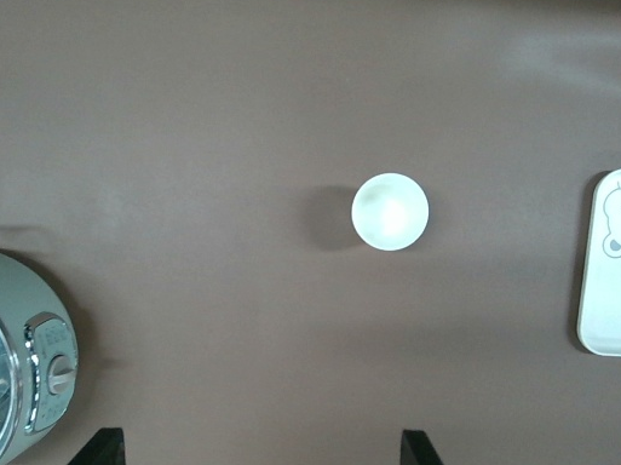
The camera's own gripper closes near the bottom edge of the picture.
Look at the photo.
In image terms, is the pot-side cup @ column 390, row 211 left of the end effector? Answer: No.
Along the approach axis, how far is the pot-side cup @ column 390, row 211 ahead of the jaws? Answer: Measured along the approach axis, the fingertips are short of the pot-side cup @ column 390, row 211 by 33.1 cm.
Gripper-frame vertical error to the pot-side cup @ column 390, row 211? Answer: For the arm to point straight at the pot-side cup @ column 390, row 211, its up/down shift in the tool frame is 10.2 cm up.
